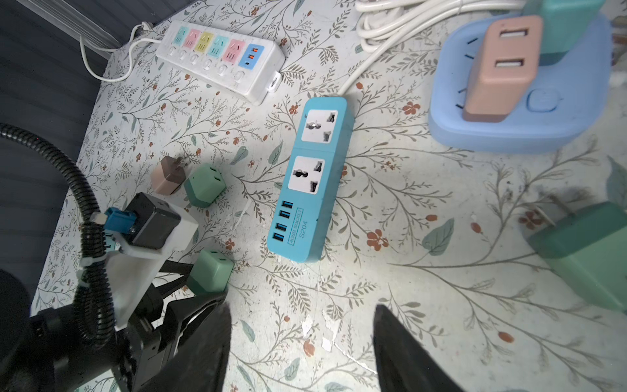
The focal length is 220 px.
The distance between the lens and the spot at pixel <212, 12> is 17.0 inches.
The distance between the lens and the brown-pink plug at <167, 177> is 13.0 inches.
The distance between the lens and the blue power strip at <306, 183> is 8.6 inches.
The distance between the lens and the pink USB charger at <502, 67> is 4.9 inches.
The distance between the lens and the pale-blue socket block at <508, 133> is 6.1 inches.
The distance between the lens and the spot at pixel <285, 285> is 9.2 inches.
